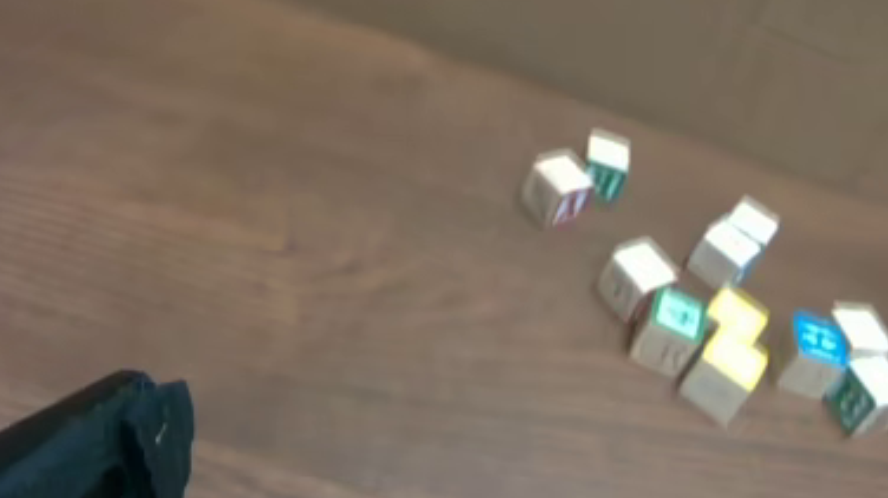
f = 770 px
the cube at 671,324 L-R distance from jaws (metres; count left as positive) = -0.070
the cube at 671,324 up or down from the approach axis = down
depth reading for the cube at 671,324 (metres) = 0.408
